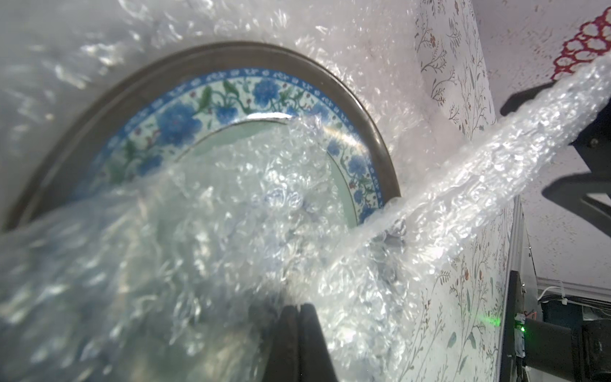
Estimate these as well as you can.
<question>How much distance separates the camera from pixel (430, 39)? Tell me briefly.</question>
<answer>Depth: 25.1 cm.</answer>
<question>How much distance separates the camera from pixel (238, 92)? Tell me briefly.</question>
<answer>Depth: 8.8 cm.</answer>
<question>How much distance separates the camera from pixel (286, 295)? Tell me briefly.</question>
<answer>Depth: 9.8 cm.</answer>
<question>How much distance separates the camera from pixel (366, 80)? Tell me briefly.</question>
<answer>Depth: 15.5 cm.</answer>
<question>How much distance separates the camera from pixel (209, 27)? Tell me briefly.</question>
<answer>Depth: 8.0 cm.</answer>
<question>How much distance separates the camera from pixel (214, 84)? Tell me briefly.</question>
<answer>Depth: 8.2 cm.</answer>
